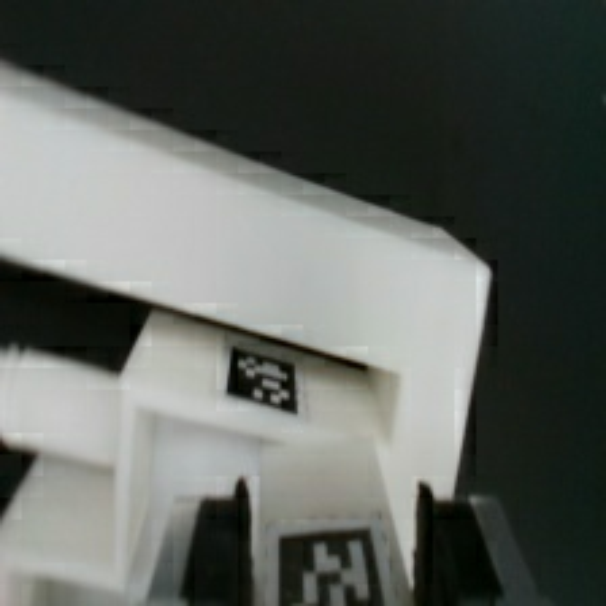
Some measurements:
Input: Estimate the camera's range to the point at (x=47, y=68). Measure in mm.
Output: 121
Input: Depth order question: does the point at (x=22, y=542) come after the point at (x=574, y=25) going away from the camera? (yes/no)
Output: no
Input: Let me know the depth of the point at (x=174, y=304). Measure in mm.
Output: 106
